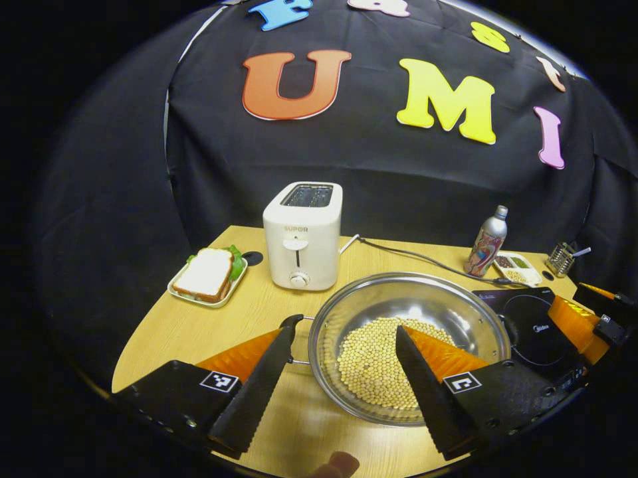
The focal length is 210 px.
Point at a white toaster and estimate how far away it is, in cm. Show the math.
Pixel: (302, 214)
Endpoints: (265, 233), (339, 237)
Apparent size = √((339 - 265)² + (237 - 233)²) = 74 px
Real size ≈ 11.0 cm
Depth = focal length × real size / apparent size = 210 × 11.0 / 74 = 31.2 cm
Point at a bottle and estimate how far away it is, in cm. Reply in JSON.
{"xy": [494, 228], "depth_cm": 34.8}
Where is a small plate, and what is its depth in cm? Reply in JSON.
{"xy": [195, 301], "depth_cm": 26.4}
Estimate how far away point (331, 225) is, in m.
0.294
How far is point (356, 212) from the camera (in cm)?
60.2
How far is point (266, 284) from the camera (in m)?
0.349
